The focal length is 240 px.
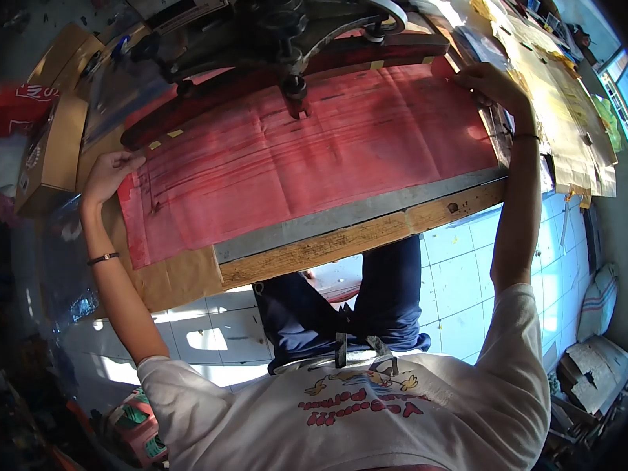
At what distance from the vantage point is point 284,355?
1.647 ft

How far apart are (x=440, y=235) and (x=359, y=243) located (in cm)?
100.3

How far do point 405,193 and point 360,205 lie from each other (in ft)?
0.201

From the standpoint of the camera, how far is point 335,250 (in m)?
0.289

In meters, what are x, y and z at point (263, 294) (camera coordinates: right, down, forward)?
(-0.119, 0.142, 0.558)

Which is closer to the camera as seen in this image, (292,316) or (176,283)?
(176,283)

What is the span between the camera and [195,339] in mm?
1143

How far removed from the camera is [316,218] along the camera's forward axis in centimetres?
29.0

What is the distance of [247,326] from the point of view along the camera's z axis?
45.09 inches

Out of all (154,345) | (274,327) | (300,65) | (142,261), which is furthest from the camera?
(274,327)

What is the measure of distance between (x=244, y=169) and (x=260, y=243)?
10.2 cm

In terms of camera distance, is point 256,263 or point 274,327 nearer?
point 256,263

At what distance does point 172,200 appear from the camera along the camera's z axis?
0.981ft

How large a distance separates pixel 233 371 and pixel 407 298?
3.472 ft

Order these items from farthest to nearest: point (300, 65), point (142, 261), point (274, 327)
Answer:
point (274, 327)
point (142, 261)
point (300, 65)

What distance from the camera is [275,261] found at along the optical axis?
292mm

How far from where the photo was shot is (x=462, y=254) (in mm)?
1087

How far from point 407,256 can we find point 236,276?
0.305m

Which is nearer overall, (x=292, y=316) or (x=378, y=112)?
(x=378, y=112)

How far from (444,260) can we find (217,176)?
3.760 feet

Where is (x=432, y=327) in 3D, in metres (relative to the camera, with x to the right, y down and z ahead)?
(0.615, 0.475, 1.074)

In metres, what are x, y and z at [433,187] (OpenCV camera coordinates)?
(0.157, -0.062, 0.283)

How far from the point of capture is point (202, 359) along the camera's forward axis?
1.133 metres
